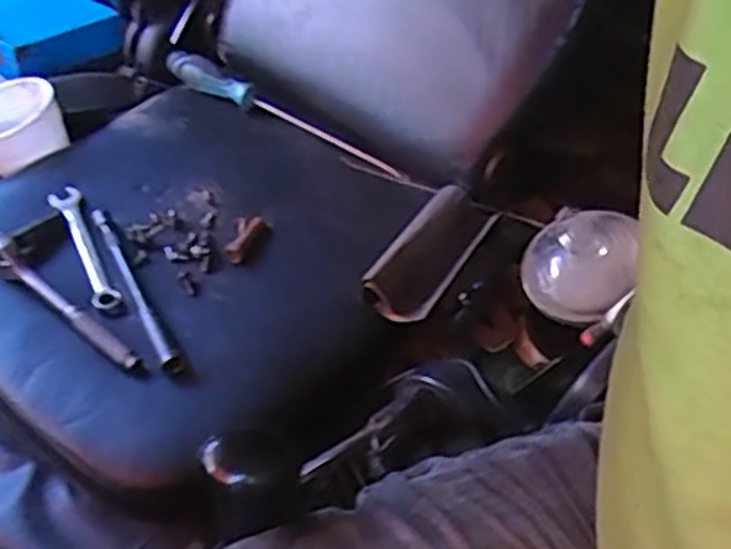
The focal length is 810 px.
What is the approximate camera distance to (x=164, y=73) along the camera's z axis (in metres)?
0.92

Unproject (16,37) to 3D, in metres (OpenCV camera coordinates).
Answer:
(-0.395, -0.269, 0.917)

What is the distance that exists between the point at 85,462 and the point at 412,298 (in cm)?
29.3

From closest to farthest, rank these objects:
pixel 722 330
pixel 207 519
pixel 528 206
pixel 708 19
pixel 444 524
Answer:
pixel 708 19, pixel 722 330, pixel 444 524, pixel 207 519, pixel 528 206

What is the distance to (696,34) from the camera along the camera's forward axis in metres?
0.23

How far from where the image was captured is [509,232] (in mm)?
756

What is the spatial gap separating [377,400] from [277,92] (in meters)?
0.37

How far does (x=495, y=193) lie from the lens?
77.7cm

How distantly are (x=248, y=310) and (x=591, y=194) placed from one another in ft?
1.21

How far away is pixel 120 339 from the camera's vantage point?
2.128ft

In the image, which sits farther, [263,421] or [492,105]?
[492,105]

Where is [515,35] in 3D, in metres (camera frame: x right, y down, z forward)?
(0.134, -0.213, 0.732)

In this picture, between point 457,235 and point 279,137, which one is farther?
point 279,137

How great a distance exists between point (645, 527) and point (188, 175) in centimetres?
60.8

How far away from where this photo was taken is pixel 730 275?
251mm

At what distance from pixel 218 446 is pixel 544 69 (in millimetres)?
493

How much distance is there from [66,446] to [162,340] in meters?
0.11

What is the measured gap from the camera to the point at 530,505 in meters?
0.42

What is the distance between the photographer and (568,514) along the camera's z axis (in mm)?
411

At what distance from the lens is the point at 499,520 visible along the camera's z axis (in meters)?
0.41

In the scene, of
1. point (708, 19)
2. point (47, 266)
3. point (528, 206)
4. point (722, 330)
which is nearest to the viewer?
point (708, 19)

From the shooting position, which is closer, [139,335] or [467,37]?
[139,335]

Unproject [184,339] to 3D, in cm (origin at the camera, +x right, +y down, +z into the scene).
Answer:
(-14.8, 5.3, 66.2)
